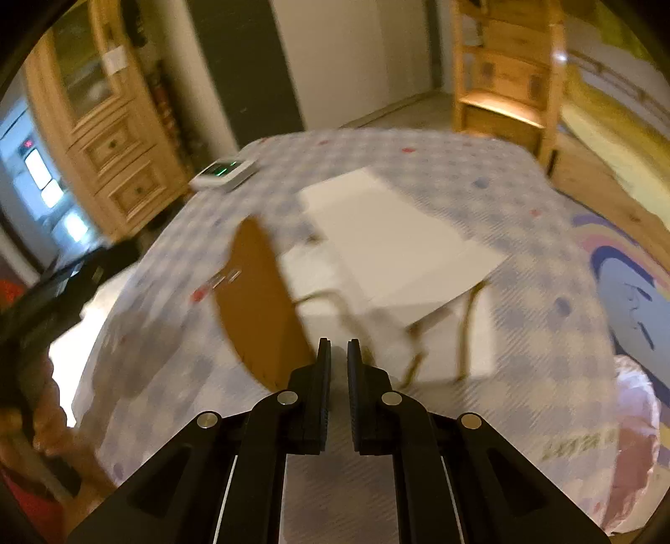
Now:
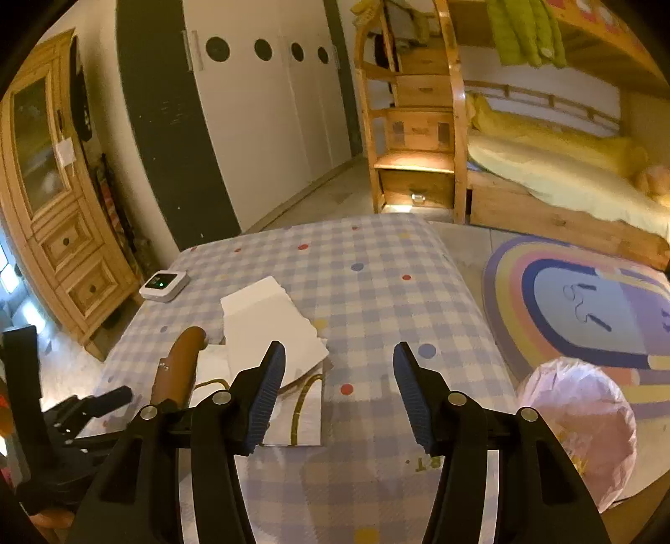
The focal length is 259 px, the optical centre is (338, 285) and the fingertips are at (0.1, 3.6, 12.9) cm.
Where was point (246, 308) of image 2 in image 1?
[340, 200]
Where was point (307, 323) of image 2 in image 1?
[445, 225]
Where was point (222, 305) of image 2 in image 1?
[304, 197]
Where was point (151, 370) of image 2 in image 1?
[197, 271]
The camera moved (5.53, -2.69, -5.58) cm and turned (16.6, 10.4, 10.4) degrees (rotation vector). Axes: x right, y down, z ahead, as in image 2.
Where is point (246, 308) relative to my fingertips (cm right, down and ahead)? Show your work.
In image 1: (340, 200)
Lens distortion: too large to triangulate
Depth ≈ 27.2 cm
Right of the camera ≈ -10.2 cm
Down from the camera ≈ 2.5 cm
From the fingertips = (right, down, depth) − fingertips = (-10.2, 2.5, 27.2) − (0.1, 3.6, 12.9) = (-10.3, -1.1, 14.3) cm
Between the fingers? no
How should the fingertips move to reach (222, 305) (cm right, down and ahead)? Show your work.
In image 1: (304, 197)
Lens distortion: too large to triangulate
Depth ≈ 28.3 cm
Right of the camera ≈ -13.6 cm
Down from the camera ≈ 2.4 cm
From the fingertips = (right, down, depth) − fingertips = (-13.6, 2.4, 28.3) − (0.1, 3.6, 12.9) = (-13.7, -1.2, 15.4) cm
Between the fingers? no
